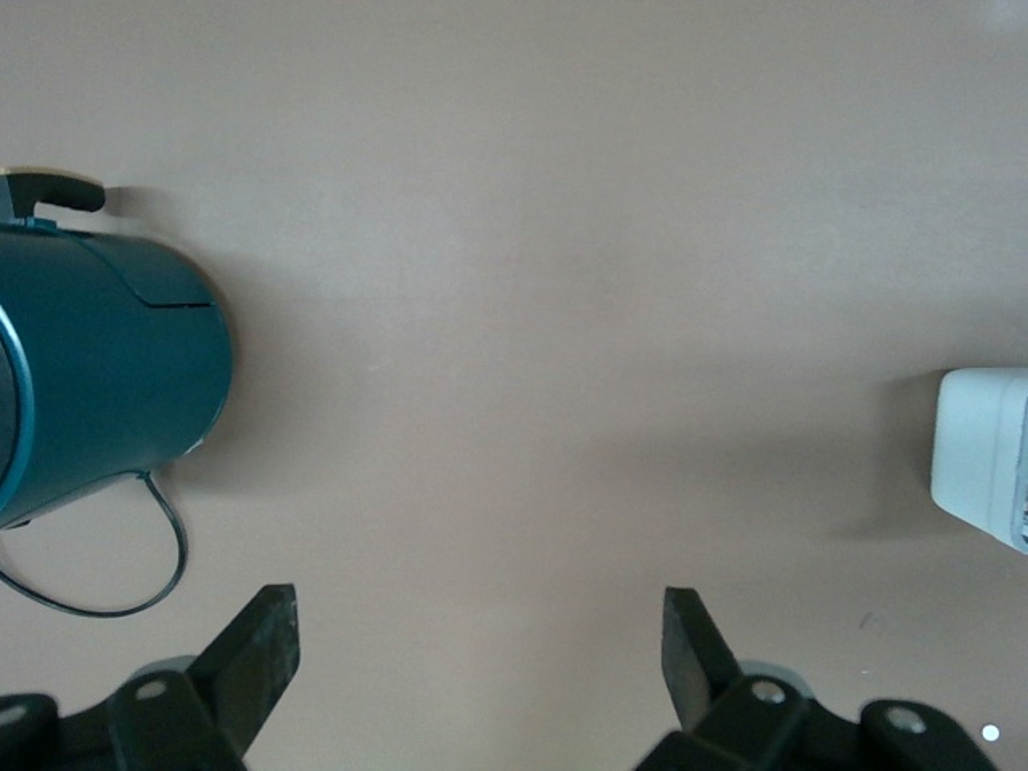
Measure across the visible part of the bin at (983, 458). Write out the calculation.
Actual span ≈ 14.4 cm
Edges: (979, 368), (979, 527)
Span in pixels = 527 - 368 = 159 px
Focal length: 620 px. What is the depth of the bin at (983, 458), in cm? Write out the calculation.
Distance = focal length · actual span / span in pixels = 620 · 14.4 / 159 = 56.2 cm
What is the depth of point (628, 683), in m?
0.662
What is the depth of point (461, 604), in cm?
65.3
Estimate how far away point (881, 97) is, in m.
0.572
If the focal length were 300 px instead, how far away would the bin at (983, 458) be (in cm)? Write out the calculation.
Distance = focal length · actual span / span in pixels = 300 · 14.4 / 159 = 27.2 cm
